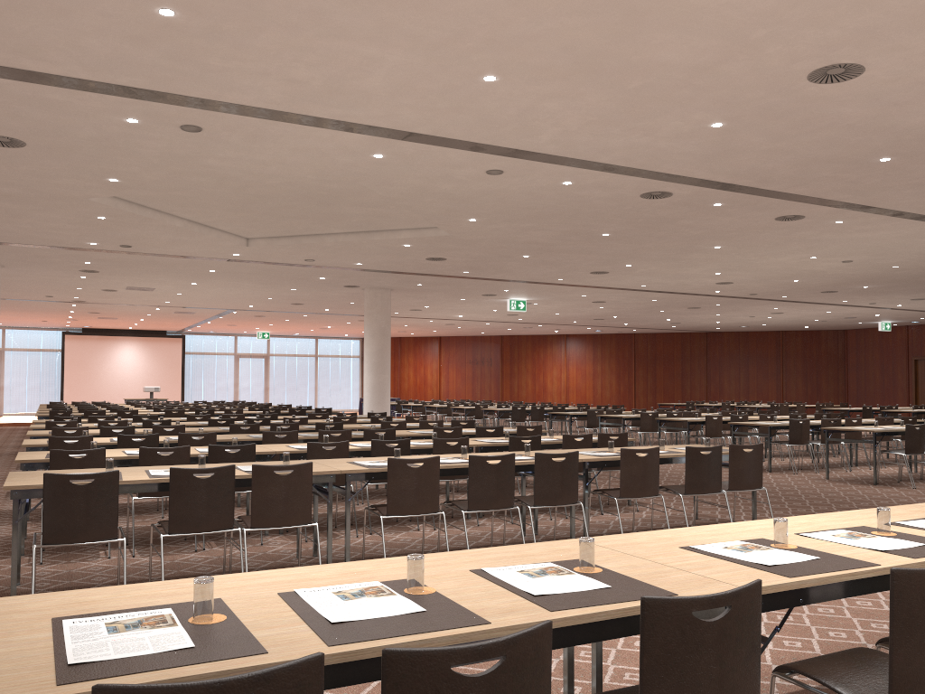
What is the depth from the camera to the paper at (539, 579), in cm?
271.9
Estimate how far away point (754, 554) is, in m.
3.14
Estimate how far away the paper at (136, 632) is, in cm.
209.6
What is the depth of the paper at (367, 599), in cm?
242.7
